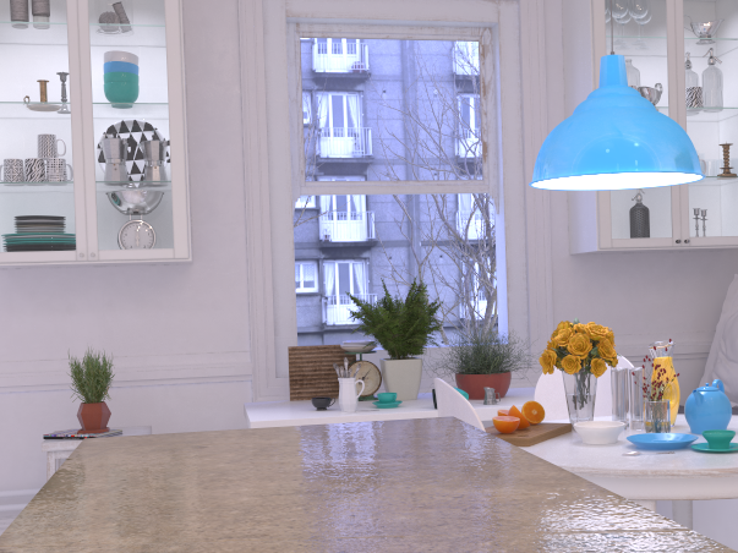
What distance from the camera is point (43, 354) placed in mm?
4906

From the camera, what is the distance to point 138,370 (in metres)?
4.94

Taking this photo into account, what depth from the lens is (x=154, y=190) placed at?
4598mm

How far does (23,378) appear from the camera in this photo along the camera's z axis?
4.87 meters

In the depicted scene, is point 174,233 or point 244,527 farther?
point 174,233

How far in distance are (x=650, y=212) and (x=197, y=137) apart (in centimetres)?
209

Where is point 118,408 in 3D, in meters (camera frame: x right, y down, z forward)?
(-1.12, 0.59, 4.95)

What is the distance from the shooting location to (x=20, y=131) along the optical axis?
453cm

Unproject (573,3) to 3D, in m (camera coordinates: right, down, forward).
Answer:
(0.97, -1.29, 5.12)

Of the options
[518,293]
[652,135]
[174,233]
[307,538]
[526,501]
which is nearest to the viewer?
[307,538]

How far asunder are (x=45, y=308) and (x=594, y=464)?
3.01 meters

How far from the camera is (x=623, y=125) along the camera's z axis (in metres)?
3.26

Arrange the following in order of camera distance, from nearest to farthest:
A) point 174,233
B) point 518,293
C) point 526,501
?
point 526,501 → point 174,233 → point 518,293

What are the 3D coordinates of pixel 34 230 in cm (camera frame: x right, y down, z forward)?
(-134, -18, 453)

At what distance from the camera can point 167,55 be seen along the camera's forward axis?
4619 millimetres

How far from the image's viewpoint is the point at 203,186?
5023 mm

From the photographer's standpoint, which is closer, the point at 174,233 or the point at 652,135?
the point at 652,135

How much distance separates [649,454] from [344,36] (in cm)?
308

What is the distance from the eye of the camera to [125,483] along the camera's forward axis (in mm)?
1414

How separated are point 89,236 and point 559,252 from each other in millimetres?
2186

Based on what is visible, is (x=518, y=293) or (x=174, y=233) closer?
(x=174, y=233)

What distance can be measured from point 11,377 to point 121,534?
3980 millimetres

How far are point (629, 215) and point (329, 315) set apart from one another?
12.8ft
